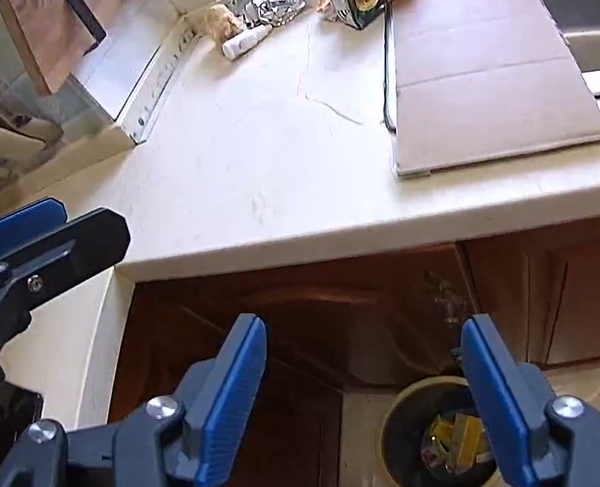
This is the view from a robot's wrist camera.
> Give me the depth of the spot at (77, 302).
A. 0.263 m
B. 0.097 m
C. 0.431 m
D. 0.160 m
C
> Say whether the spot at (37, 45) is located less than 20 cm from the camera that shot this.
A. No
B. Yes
A
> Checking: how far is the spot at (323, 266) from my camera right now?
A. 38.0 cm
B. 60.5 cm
A
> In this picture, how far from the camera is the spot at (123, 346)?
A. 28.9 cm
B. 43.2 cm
B
